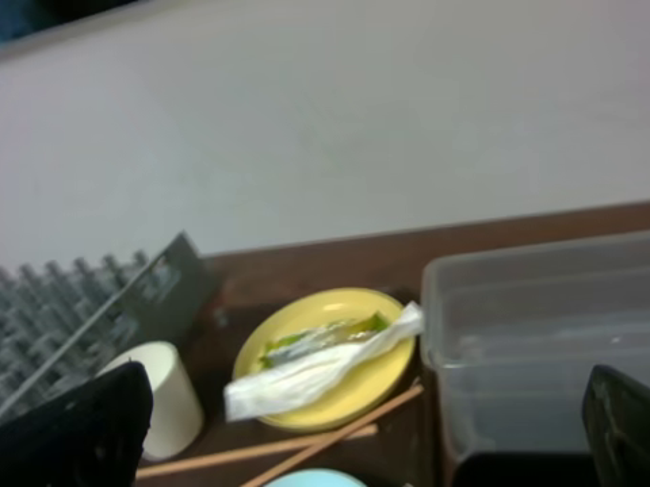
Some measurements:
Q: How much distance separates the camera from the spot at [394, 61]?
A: 528 millimetres
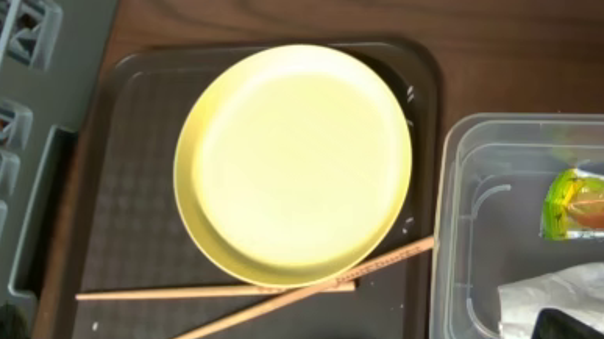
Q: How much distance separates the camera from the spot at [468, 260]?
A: 341 millimetres
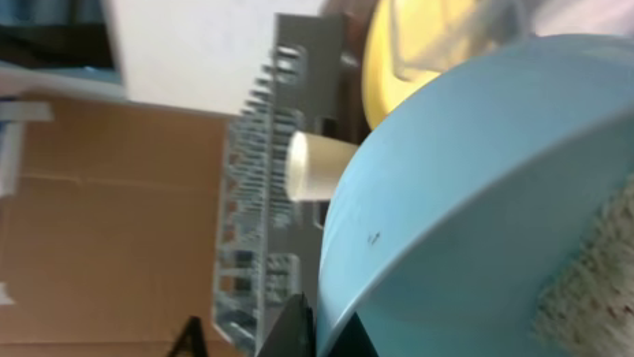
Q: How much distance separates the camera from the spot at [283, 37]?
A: 601 millimetres
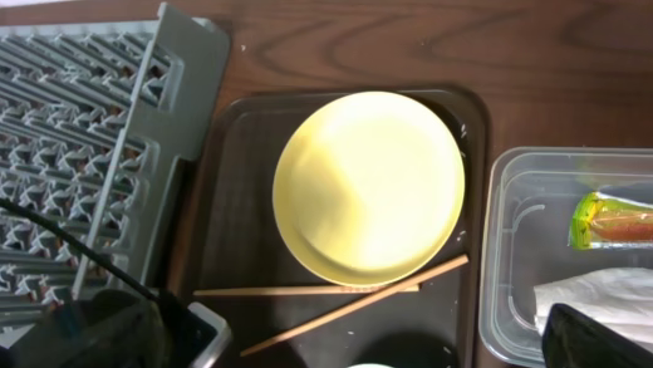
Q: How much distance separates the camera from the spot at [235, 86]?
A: 494 millimetres
